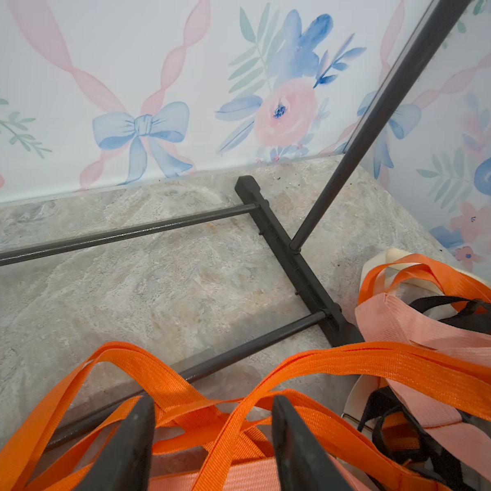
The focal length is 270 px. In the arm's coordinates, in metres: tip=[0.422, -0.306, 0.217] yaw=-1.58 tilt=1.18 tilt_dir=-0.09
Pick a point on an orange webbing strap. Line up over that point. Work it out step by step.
Orange webbing strap: at (455, 283)
Spot straight below the gripper: (172, 460)
Offset right in the image ≈ 0.367 m
Offset up in the image ≈ 0.186 m
Image right, in the arm's axes = (cos(yaw), sin(yaw)) = (cos(-1.58), sin(-1.58)) = (-0.009, -1.000)
Image up, in the arm's axes = (-sin(yaw), cos(yaw)) = (1.000, -0.009)
Move = offset right × image right + offset up × image up = 0.367 × (-0.009, -1.000) + 0.186 × (1.000, -0.009) = (0.183, -0.369) m
New position = tip + move = (0.422, -0.306) + (0.183, -0.369) = (0.605, -0.675) m
Distance to move = √(0.183² + (-0.369)²) = 0.412 m
Lined up to begin with (within 0.02 m)? 0.412 ≥ 0.02, so no
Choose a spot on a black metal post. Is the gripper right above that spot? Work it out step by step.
Black metal post: at (404, 68)
Spot straight below the gripper: (172, 460)
Offset right in the image ≈ 0.150 m
Offset up in the image ≈ 0.229 m
Image right, in the arm's axes = (cos(yaw), sin(yaw)) = (cos(-1.58), sin(-1.58)) = (-0.009, -1.000)
Image up, in the arm's axes = (-sin(yaw), cos(yaw)) = (1.000, -0.009)
Move = offset right × image right + offset up × image up = 0.150 × (-0.009, -1.000) + 0.229 × (1.000, -0.009) = (0.228, -0.152) m
New position = tip + move = (0.422, -0.306) + (0.228, -0.152) = (0.650, -0.458) m
Distance to move = √(0.228² + (-0.152)²) = 0.274 m
Lined up (within 0.02 m)? 0.274 ≥ 0.02, so no
